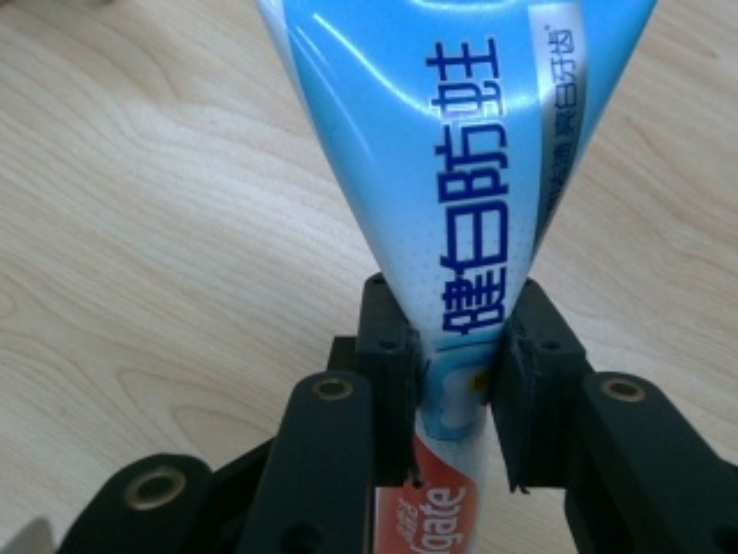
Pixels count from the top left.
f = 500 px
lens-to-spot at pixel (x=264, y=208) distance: 23.2 cm
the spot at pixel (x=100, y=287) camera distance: 22.7 cm
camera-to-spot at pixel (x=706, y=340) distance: 22.0 cm
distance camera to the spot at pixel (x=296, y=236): 23.0 cm
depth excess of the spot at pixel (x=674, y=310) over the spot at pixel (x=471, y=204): 15.3 cm
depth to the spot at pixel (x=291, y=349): 22.1 cm
